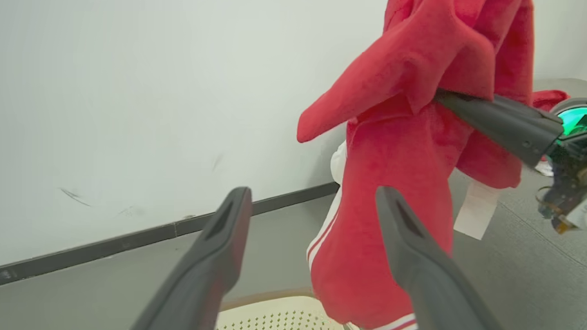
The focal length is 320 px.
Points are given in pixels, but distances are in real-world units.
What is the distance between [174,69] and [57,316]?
1.579 feet

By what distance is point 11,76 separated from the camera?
420 mm

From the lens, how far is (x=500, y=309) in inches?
17.90

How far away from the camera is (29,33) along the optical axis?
0.399 meters

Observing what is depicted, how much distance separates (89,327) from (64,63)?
442 mm

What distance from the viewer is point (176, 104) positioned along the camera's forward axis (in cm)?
54.9

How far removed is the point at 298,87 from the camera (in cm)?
63.4

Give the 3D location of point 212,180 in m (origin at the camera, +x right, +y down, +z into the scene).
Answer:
(-0.173, 0.035, 0.696)

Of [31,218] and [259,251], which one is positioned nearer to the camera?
[31,218]

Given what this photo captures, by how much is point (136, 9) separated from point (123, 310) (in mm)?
513

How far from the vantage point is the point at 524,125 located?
6.93 inches

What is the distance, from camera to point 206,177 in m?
0.685

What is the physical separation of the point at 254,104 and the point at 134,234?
1.237 feet

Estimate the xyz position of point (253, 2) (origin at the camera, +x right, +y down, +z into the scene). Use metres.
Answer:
(-0.063, -0.256, 0.492)

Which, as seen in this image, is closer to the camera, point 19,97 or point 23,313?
point 19,97

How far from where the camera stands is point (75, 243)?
0.639 m
